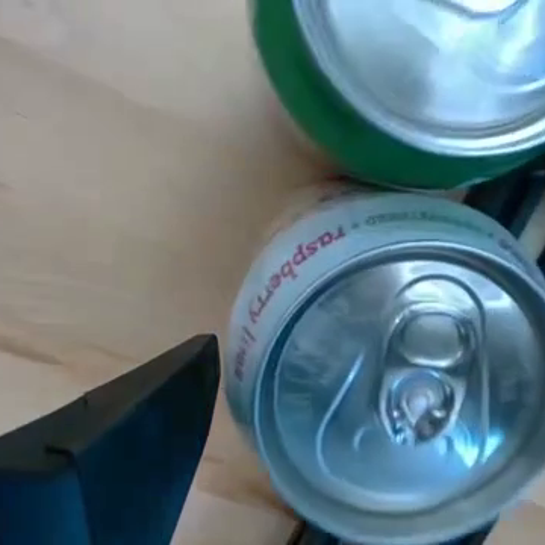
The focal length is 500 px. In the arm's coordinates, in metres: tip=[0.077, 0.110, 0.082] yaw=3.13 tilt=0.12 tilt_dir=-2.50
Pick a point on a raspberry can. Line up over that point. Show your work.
Raspberry can: pixel (398, 371)
Spot straight below the gripper: (388, 356)
Offset right in the image ≈ -0.002 m
Offset up in the image ≈ 0.008 m (measured in the arm's xy plane; from this camera angle, the point appears below the landing spot)
Image right, in the arm's axes = (cos(yaw), sin(yaw)) = (cos(3.13), sin(3.13)) = (-1.000, 0.012)
Image up, in the arm's axes = (-sin(yaw), cos(yaw)) = (-0.012, -1.000)
Move = offset right × image right + offset up × image up = -0.002 × (-1.000, 0.012) + 0.008 × (-0.012, -1.000) = (0.002, -0.008) m
New position = tip + move = (0.077, 0.110) + (0.002, -0.008) = (0.079, 0.102) m
Length of the move = √(0.002² + (-0.008)²) = 0.008 m
Lined up already (within 0.02 m)? 0.008 < 0.02, so yes
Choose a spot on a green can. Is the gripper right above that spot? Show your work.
Green can: pixel (465, 76)
Spot straight below the gripper: (388, 356)
Offset right in the image ≈ 0.006 m
Offset up in the image ≈ 0.056 m
Image right, in the arm's axes = (cos(yaw), sin(yaw)) = (cos(3.13), sin(3.13)) = (-1.000, 0.012)
Image up, in the arm's axes = (-sin(yaw), cos(yaw)) = (-0.012, -1.000)
Move = offset right × image right + offset up × image up = 0.006 × (-1.000, 0.012) + 0.056 × (-0.012, -1.000) = (-0.007, -0.056) m
New position = tip + move = (0.077, 0.110) + (-0.007, -0.056) = (0.070, 0.054) m
Length of the move = √((-0.007)² + (-0.056)²) = 0.056 m
Lined up (within 0.02 m)? 0.056 ≥ 0.02, so no
